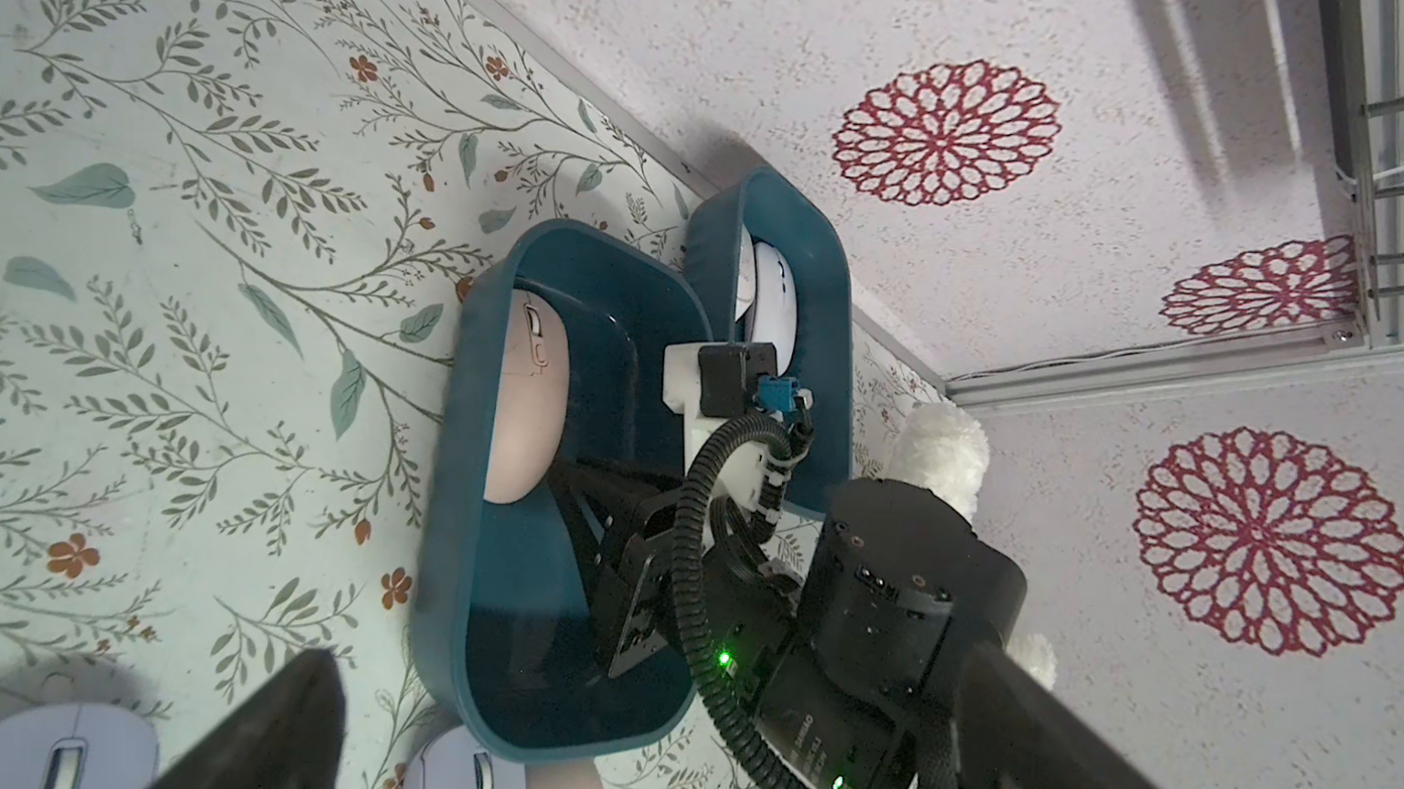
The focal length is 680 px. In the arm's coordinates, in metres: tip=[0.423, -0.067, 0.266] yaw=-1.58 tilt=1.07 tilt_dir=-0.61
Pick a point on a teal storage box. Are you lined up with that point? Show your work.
Teal storage box: at (501, 634)
Going straight down, the gripper lands at: (186, 598)
Offset right in the picture ≈ 0.151 m
Offset up in the picture ≈ -0.024 m
Picture right, in the arm's axes = (cos(yaw), sin(yaw)) = (cos(-1.58), sin(-1.58)) = (-0.009, -1.000)
Picture up, in the arm's axes = (-sin(yaw), cos(yaw)) = (1.000, -0.009)
Move = offset right × picture right + offset up × picture up = 0.151 × (-0.009, -1.000) + (-0.024) × (1.000, -0.009) = (-0.025, -0.151) m
Goal = tip + move = (0.423, -0.067) + (-0.025, -0.151) = (0.398, -0.218) m
Distance to move = √((-0.025)² + (-0.151)²) = 0.153 m
Lined up (within 0.02 m)? 0.153 ≥ 0.02, so no
